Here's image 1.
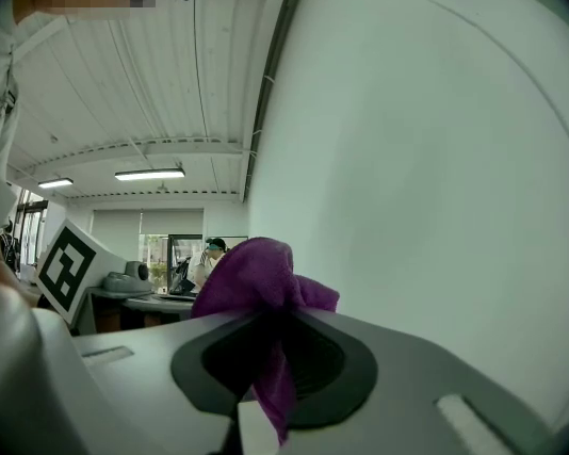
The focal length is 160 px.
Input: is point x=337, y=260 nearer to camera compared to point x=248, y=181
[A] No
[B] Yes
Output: B
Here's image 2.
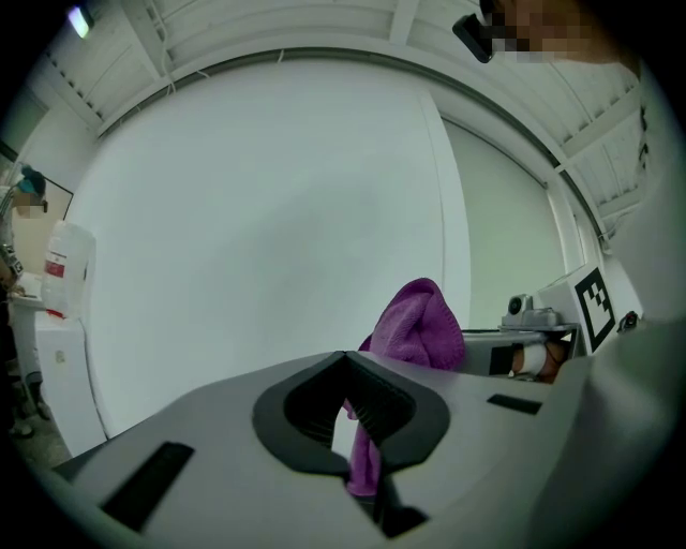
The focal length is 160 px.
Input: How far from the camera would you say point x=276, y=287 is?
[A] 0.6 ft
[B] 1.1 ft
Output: B
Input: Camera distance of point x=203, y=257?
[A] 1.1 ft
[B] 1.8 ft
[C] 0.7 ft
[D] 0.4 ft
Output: A
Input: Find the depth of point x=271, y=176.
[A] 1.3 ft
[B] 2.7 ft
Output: A
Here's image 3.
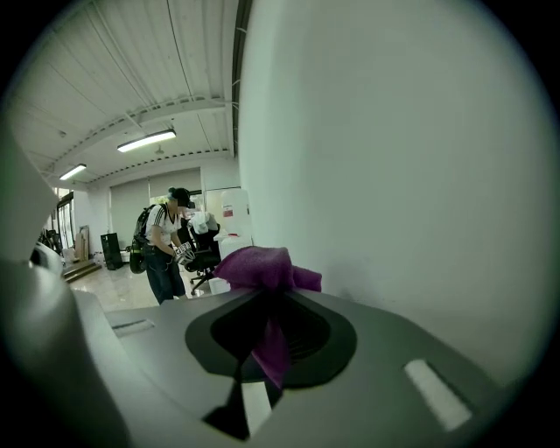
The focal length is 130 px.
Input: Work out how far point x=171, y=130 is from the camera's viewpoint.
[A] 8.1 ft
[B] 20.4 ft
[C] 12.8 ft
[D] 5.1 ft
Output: D
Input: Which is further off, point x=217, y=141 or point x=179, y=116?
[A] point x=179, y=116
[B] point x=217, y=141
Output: B
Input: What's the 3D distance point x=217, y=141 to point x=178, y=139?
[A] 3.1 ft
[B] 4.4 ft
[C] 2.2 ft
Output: A
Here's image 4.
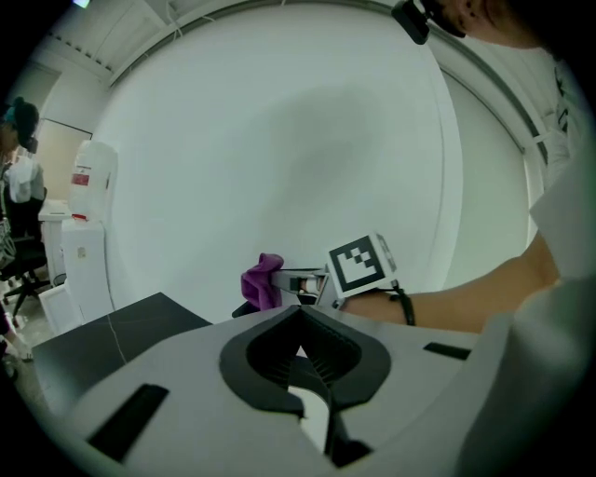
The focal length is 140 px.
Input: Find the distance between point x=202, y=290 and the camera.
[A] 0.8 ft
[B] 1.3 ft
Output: B
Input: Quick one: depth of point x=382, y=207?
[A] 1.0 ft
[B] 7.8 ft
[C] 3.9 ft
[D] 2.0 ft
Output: A
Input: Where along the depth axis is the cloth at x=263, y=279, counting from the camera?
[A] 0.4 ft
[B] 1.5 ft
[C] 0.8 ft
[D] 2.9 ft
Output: C
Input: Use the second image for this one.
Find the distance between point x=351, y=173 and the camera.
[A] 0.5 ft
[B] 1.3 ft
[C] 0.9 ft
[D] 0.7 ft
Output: B
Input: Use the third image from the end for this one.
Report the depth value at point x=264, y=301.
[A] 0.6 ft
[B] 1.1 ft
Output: B
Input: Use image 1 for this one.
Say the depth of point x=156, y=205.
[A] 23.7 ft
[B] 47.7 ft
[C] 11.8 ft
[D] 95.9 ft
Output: C
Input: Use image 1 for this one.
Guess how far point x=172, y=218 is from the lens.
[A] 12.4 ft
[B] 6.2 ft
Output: A
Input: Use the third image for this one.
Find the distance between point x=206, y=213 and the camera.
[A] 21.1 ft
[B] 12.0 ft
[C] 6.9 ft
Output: C
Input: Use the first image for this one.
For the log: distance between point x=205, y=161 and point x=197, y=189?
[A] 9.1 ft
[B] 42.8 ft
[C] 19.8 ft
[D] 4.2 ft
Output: D
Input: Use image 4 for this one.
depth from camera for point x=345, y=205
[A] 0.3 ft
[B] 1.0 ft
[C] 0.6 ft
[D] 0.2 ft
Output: B
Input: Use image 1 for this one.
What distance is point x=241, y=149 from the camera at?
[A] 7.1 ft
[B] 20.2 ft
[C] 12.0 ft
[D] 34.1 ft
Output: A
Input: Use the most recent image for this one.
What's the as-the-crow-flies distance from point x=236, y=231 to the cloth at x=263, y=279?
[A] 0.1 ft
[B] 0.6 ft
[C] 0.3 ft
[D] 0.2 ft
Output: B
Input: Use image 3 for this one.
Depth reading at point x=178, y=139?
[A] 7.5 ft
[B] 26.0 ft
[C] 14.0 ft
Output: A
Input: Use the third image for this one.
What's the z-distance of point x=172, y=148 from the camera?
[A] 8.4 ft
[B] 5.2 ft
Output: A
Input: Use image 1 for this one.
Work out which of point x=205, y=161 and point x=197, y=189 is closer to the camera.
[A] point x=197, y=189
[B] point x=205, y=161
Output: B
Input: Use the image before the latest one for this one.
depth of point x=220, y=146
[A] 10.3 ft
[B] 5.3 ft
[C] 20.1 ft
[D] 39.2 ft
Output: A
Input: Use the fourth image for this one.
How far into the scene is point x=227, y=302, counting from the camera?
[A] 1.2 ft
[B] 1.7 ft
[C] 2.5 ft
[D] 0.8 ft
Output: A
